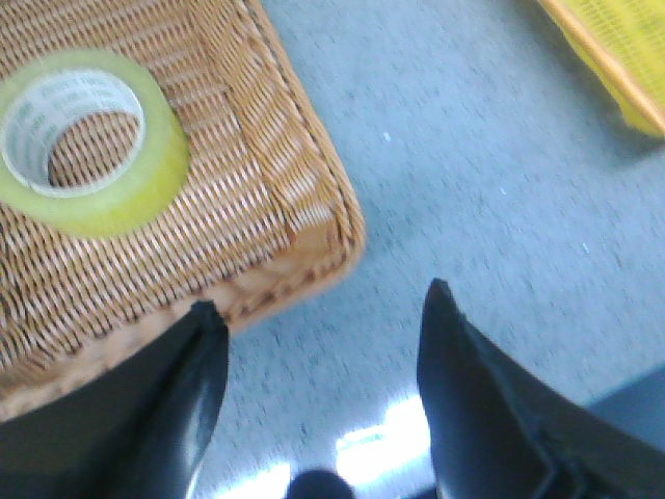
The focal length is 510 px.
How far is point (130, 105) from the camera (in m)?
0.34
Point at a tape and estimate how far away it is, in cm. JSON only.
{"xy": [70, 85], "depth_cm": 32.1}
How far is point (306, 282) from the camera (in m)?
0.28
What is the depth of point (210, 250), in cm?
33.4
